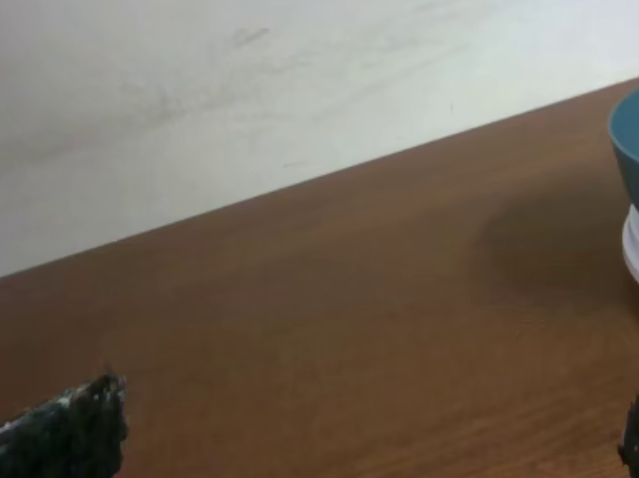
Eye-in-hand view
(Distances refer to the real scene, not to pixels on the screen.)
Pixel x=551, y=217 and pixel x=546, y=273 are 7.3cm apart.
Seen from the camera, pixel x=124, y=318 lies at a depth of 50.7cm.
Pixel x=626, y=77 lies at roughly 57.8cm from the camera.
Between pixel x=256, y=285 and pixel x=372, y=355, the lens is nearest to pixel x=372, y=355.
